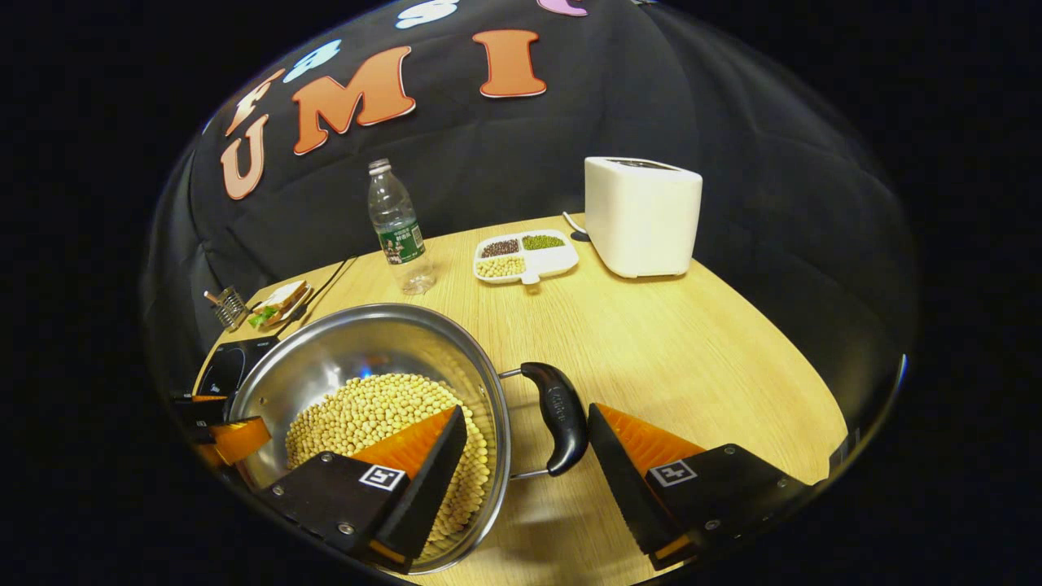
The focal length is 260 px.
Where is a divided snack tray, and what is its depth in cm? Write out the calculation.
Position in the image: (548, 261)
Opposite edges: (473, 265), (575, 251)
Apparent size = sqrt((575 - 473)**2 + (265 - 251)**2) = 103 px
Physical size ~ 16.1 cm
Distance from the camera = focal length * physical size / apparent size = 260 * 16.1 / 103 = 40.6 cm
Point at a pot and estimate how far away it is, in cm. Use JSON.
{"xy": [381, 338], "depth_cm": 21.9}
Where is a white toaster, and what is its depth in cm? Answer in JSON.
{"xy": [641, 192], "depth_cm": 24.4}
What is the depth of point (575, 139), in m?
0.535
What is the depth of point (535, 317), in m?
0.297
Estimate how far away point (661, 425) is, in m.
0.159
